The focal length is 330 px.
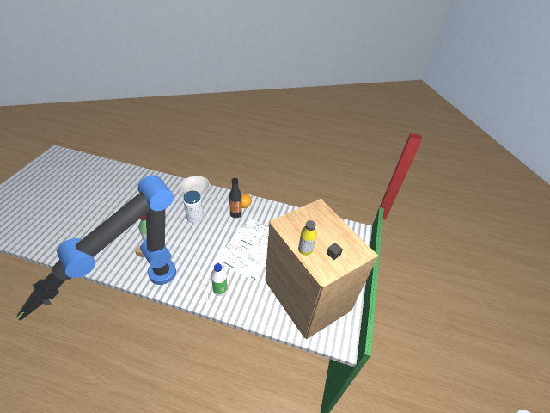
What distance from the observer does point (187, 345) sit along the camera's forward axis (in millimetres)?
2042

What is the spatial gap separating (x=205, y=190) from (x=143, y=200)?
0.662 m

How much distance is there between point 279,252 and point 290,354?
1163 millimetres

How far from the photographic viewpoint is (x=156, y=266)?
128.2 cm

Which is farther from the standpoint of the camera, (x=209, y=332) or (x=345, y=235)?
(x=209, y=332)

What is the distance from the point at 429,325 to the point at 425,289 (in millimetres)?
285

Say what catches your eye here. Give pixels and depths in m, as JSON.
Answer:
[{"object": "bottle", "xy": [308, 238], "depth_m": 0.996}, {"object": "cube", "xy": [334, 251], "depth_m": 1.032}]

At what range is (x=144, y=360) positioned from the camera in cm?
196.7

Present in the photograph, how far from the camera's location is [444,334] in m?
2.197

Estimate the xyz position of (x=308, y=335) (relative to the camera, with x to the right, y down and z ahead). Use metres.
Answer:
(0.128, 0.487, 1.237)

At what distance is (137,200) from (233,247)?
560 millimetres

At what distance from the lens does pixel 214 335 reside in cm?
209.3

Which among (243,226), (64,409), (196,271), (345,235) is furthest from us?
(64,409)

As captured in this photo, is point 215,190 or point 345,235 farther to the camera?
point 215,190

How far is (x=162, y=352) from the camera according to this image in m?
2.004

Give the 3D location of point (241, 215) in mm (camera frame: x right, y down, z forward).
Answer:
(-172, 46, 1667)

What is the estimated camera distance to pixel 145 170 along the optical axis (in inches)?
73.51

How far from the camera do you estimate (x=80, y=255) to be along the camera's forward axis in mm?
1020
